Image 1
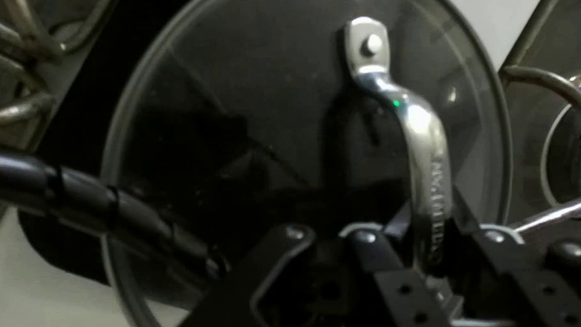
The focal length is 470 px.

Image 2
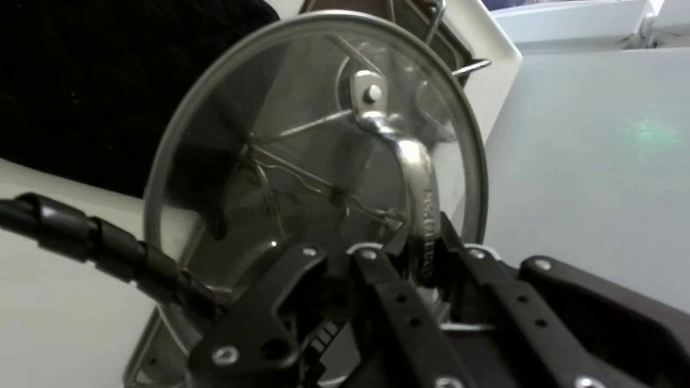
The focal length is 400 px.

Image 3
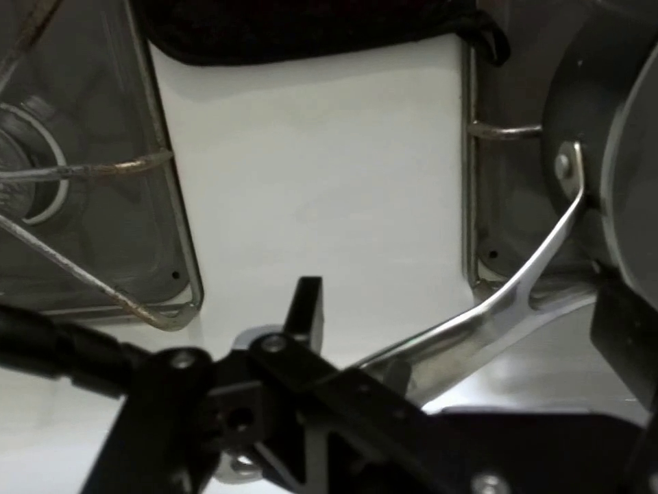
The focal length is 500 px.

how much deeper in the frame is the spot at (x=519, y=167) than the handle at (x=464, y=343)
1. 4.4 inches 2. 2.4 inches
1

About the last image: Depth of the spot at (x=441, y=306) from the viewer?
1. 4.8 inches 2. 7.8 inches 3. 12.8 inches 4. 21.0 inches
3

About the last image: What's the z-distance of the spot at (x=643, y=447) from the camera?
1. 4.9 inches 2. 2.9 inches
2

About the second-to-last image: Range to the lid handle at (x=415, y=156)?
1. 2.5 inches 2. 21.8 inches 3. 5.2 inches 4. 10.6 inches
3

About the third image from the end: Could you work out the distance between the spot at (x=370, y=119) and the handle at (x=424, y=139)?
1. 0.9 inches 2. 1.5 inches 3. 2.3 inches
2

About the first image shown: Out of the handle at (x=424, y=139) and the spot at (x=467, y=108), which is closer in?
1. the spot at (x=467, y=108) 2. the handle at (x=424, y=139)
2

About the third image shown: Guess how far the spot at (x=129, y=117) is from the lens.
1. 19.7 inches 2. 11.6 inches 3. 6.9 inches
2

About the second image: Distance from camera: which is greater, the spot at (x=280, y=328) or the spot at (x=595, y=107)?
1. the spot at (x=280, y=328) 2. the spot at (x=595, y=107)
2

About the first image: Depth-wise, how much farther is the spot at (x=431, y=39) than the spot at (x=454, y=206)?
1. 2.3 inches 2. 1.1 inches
2

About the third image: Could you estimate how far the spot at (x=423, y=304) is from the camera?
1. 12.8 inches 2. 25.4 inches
1

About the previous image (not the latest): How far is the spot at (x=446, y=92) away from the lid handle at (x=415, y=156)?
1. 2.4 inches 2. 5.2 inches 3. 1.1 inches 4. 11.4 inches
1

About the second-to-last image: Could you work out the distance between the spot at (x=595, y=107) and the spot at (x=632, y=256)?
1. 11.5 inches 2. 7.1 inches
2

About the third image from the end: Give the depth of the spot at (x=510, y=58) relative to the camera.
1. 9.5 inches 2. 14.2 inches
1

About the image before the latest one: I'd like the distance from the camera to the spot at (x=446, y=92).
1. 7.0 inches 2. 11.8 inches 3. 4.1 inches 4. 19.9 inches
1

